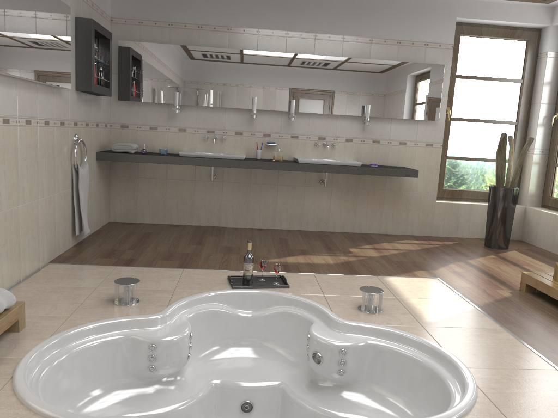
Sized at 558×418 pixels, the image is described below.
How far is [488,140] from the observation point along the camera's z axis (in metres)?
5.63

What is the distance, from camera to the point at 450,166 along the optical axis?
222 inches

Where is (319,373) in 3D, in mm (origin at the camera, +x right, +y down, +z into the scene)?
(228, 927, 2718)

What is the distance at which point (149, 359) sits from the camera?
8.40 feet

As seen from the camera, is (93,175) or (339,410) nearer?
(339,410)

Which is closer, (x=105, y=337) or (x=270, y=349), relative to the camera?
(x=105, y=337)

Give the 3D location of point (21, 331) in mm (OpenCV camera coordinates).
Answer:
(-1294, 617, 2428)

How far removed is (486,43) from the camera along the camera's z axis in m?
5.45

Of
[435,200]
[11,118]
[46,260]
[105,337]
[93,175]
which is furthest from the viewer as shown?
[435,200]

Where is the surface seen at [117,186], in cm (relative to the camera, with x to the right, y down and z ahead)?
(-174, -24, 522)

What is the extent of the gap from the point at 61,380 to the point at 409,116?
4.24 m

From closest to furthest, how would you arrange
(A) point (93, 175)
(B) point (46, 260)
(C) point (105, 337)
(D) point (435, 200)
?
(C) point (105, 337) < (B) point (46, 260) < (A) point (93, 175) < (D) point (435, 200)

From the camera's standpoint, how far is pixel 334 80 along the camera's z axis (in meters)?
5.13

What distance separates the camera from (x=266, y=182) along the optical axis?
5330 mm

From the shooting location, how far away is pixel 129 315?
8.92ft

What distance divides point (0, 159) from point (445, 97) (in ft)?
14.3

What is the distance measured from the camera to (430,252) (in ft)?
15.5

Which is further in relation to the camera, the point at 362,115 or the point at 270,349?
the point at 362,115

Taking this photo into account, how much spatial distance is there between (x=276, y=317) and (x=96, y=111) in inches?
111

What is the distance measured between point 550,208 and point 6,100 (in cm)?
537

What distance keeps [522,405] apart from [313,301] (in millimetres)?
1340

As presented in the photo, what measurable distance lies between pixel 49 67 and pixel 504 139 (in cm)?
417

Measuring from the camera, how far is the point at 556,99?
213 inches
